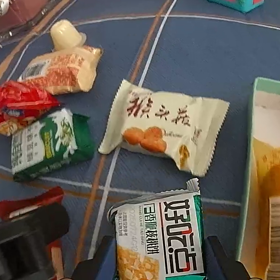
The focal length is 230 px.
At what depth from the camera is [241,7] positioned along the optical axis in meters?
0.25

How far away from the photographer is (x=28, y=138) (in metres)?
0.17

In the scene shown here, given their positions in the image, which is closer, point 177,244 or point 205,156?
point 177,244

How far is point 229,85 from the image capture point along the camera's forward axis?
0.19m

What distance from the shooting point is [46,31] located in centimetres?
31.8

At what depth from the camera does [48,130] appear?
6.55 inches

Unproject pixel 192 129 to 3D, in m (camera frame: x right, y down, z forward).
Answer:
(0.036, -0.008, 0.153)

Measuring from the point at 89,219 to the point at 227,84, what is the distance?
0.16 meters

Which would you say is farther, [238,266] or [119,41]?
[119,41]

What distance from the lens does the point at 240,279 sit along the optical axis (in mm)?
69

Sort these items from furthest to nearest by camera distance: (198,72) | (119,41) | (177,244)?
(119,41) → (198,72) → (177,244)

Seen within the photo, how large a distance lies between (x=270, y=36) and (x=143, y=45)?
0.492ft

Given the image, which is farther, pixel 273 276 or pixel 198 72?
pixel 198 72

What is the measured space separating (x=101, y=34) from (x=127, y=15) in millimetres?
53

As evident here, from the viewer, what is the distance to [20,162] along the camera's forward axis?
16.1cm

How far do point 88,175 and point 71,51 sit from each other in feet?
0.41

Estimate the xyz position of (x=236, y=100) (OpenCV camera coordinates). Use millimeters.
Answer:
(80, -37, 177)

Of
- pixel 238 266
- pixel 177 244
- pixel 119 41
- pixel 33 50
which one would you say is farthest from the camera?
pixel 33 50

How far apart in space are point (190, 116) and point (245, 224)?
0.09 meters

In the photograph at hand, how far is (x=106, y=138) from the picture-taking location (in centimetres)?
17.8

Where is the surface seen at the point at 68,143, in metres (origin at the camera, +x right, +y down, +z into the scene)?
(-0.052, 0.001, 0.157)

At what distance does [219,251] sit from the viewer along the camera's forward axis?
9.1 cm

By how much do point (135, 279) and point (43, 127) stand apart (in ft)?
0.43
